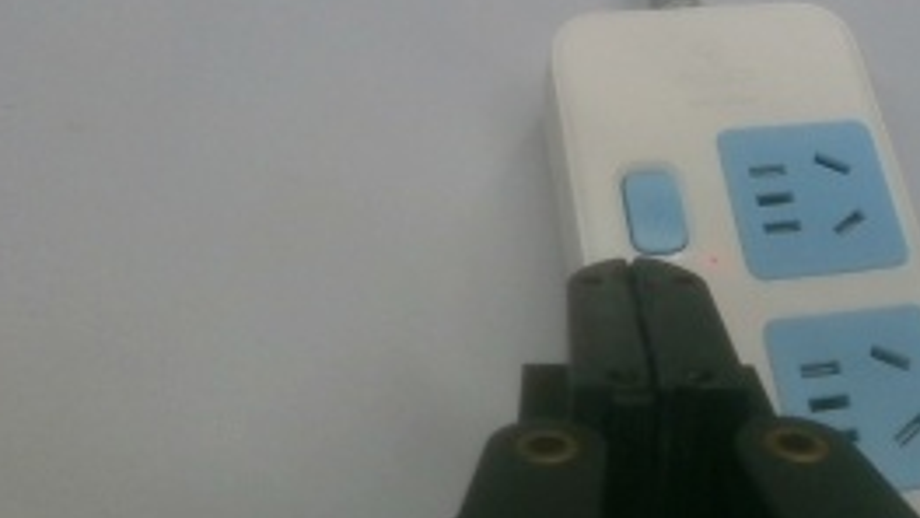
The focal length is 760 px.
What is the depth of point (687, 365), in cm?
8.4
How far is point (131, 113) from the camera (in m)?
0.181
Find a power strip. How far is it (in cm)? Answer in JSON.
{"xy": [725, 166], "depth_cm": 15.6}
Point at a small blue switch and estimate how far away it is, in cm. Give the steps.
Pixel: (652, 194)
Endpoints: (626, 217), (681, 206)
Span in pixels = sqrt((681 - 626)**2 + (217 - 206)**2) = 56 px
Physical span ~ 1.1 cm
Distance = focal length * physical span / span in pixels = 760 * 1.1 / 56 = 14.9 cm
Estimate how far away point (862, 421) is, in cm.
13.8
